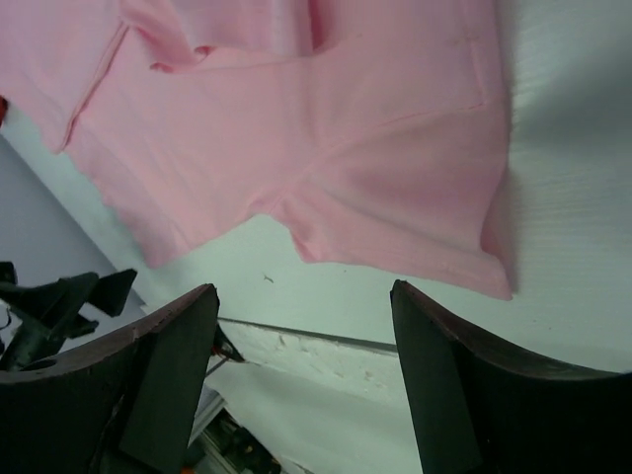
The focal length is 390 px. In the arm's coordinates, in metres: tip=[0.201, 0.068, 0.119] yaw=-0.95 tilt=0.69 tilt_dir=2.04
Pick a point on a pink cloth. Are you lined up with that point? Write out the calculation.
Pink cloth: at (367, 142)
Spot straight below the gripper: (420, 178)
Offset right in the image ≈ -0.032 m
Offset up in the image ≈ 0.008 m
Image right, in the arm's axes = (cos(yaw), sin(yaw)) = (cos(-0.95), sin(-0.95)) = (0.582, -0.813)
Image up, in the arm's axes = (-sin(yaw), cos(yaw)) = (0.813, 0.582)
Move = offset right × image right + offset up × image up = -0.032 × (0.582, -0.813) + 0.008 × (0.813, 0.582) = (-0.012, 0.031) m
Target = tip + move = (0.201, 0.068) + (-0.012, 0.031) = (0.189, 0.099) m
Distance to move = √((-0.012)² + 0.031²) = 0.033 m
Lined up (within 0.02 m)? 0.033 ≥ 0.02, so no
